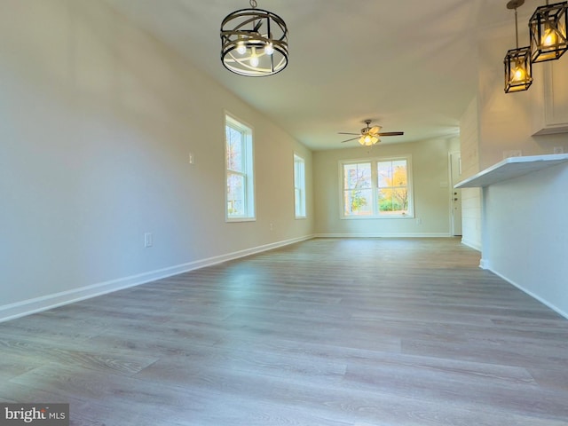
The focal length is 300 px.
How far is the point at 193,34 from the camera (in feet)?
9.96

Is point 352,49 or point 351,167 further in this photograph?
point 351,167

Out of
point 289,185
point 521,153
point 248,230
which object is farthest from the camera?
point 289,185

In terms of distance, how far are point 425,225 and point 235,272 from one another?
6.08m

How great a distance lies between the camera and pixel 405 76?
405 cm

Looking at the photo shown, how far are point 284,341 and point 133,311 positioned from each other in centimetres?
113

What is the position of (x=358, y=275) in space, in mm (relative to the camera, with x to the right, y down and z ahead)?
(733, 619, 2986)

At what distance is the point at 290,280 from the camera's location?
2855 millimetres

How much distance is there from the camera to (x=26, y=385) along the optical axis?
1.08 m

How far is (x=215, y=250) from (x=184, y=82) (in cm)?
210

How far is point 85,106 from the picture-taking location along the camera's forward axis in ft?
7.92

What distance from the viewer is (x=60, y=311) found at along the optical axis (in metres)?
2.00

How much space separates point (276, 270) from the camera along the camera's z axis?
3410 mm

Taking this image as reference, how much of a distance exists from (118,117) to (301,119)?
3.73m

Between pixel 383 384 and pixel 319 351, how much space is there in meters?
0.33

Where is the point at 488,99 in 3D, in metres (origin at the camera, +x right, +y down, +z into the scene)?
(2.20, -1.22, 3.25)

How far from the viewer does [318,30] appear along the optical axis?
299 centimetres

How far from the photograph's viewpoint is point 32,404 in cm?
97

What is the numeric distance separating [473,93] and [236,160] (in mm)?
3763

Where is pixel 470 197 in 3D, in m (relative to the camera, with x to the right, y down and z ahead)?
(3.22, -0.27, 5.21)

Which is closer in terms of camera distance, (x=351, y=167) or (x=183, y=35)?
(x=183, y=35)

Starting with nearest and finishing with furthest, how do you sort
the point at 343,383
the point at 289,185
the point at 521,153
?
the point at 343,383 → the point at 521,153 → the point at 289,185
